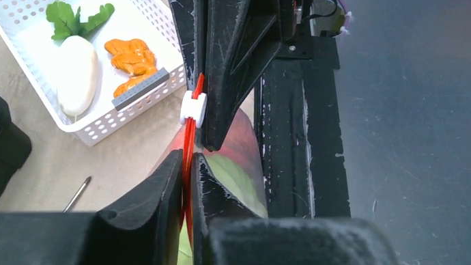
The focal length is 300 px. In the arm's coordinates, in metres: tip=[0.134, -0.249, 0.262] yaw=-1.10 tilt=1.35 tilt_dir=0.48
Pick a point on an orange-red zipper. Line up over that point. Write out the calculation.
Orange-red zipper: at (188, 142)
Spot straight below the gripper: (187, 157)
Gap right in the image ≈ 0.002 m
Gap up in the image ≈ 0.000 m
Image right, in the arm's axes = (cos(yaw), sin(yaw)) = (cos(-1.10), sin(-1.10)) = (0.454, -0.891)
Image up, in the arm's axes = (-sin(yaw), cos(yaw)) = (0.891, 0.454)
Move = gap right × image right + gap up × image up = 0.002 × (0.454, -0.891) + 0.000 × (0.891, 0.454) = (0.001, -0.002) m
New position = tip + move = (0.134, -0.249) + (0.001, -0.002) = (0.135, -0.251) m
Length of the move = √(0.001² + (-0.002)²) = 0.002 m
Lined up before moving (within 0.02 m)? 0.002 < 0.02, so yes
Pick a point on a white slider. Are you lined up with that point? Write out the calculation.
White slider: at (192, 108)
Spot straight below the gripper: (187, 157)
Gap right in the image ≈ 0.005 m
Gap up in the image ≈ 0.013 m
Image right, in the arm's axes = (cos(yaw), sin(yaw)) = (cos(-1.10), sin(-1.10)) = (0.454, -0.891)
Image up, in the arm's axes = (-sin(yaw), cos(yaw)) = (0.891, 0.454)
Move = gap right × image right + gap up × image up = 0.005 × (0.454, -0.891) + 0.013 × (0.891, 0.454) = (0.014, 0.001) m
New position = tip + move = (0.134, -0.249) + (0.014, 0.001) = (0.148, -0.248) m
Length of the move = √(0.014² + 0.001²) = 0.014 m
Lined up (within 0.02 m)? 0.014 < 0.02, so yes
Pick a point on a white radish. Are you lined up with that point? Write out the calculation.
White radish: at (78, 74)
Spot straight below the gripper: (187, 157)
Gap right in the image ≈ -0.172 m
Gap up in the image ≈ 0.193 m
Image right, in the arm's axes = (cos(yaw), sin(yaw)) = (cos(-1.10), sin(-1.10)) = (0.454, -0.891)
Image up, in the arm's axes = (-sin(yaw), cos(yaw)) = (0.891, 0.454)
Move = gap right × image right + gap up × image up = -0.172 × (0.454, -0.891) + 0.193 × (0.891, 0.454) = (0.094, 0.241) m
New position = tip + move = (0.134, -0.249) + (0.094, 0.241) = (0.228, -0.008) m
Length of the move = √(0.094² + 0.241²) = 0.259 m
Lined up (within 0.02 m)? 0.259 ≥ 0.02, so no
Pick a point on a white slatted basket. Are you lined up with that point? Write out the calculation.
White slatted basket: at (93, 125)
Spot straight below the gripper: (187, 157)
Gap right in the image ≈ -0.136 m
Gap up in the image ≈ 0.113 m
Image right, in the arm's axes = (cos(yaw), sin(yaw)) = (cos(-1.10), sin(-1.10)) = (0.454, -0.891)
Image up, in the arm's axes = (-sin(yaw), cos(yaw)) = (0.891, 0.454)
Move = gap right × image right + gap up × image up = -0.136 × (0.454, -0.891) + 0.113 × (0.891, 0.454) = (0.039, 0.172) m
New position = tip + move = (0.134, -0.249) + (0.039, 0.172) = (0.173, -0.077) m
Length of the move = √(0.039² + 0.172²) = 0.176 m
Lined up (within 0.02 m)? 0.176 ≥ 0.02, so no
